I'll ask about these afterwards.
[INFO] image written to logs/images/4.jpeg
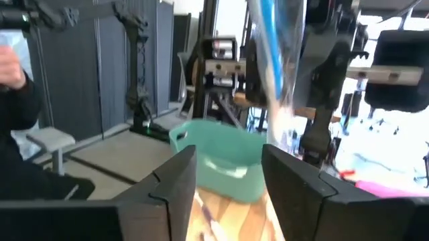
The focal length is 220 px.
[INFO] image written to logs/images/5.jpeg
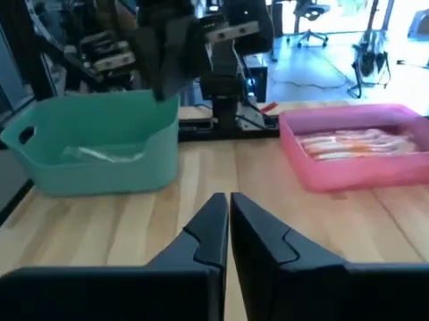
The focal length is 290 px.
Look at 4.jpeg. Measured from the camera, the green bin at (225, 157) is 68 centimeters away.
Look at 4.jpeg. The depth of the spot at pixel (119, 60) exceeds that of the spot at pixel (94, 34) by 37 centimeters.
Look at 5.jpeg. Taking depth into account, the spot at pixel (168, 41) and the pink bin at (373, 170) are 37 centimeters apart.
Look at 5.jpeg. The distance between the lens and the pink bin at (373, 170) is 45 centimeters.
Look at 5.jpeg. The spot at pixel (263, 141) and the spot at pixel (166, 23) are 39 centimeters apart.
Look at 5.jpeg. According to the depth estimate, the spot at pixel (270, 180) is 51 centimeters from the camera.
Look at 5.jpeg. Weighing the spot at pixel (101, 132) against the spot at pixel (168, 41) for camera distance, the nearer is the spot at pixel (168, 41).
